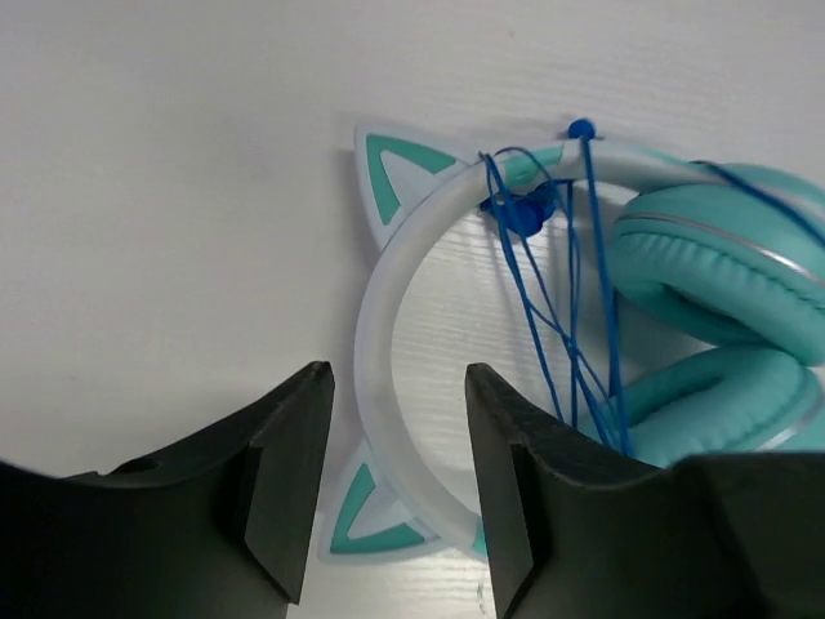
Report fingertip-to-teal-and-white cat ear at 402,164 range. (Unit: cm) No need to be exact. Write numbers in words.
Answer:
nine centimetres
